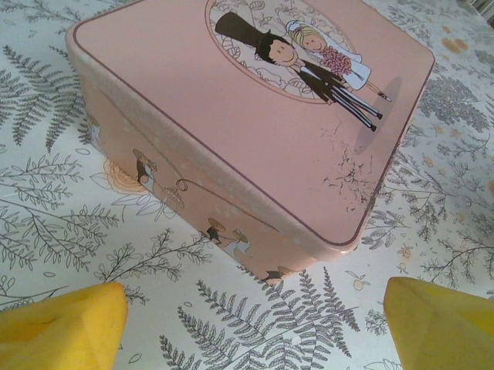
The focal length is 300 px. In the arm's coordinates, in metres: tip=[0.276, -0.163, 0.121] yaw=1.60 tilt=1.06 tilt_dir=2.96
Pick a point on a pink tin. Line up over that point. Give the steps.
Pink tin: at (258, 115)
Where the gripper would land: (195, 333)
Offset right in the picture ≈ 0.009 m
Offset up in the picture ≈ 0.096 m
Picture right, in the arm's axes = (cos(yaw), sin(yaw)) = (cos(1.60), sin(1.60)) = (-0.029, 1.000)
Picture up, in the arm's axes = (-sin(yaw), cos(yaw)) = (-1.000, -0.029)
Move = offset right × picture right + offset up × picture up = 0.009 × (-0.029, 1.000) + 0.096 × (-1.000, -0.029) = (-0.096, 0.006) m
Target = tip + move = (0.276, -0.163) + (-0.096, 0.006) = (0.180, -0.157) m
Distance to move = √((-0.096)² + 0.006²) = 0.096 m
Lined up before the move (within 0.02 m)? 0.096 ≥ 0.02, so no
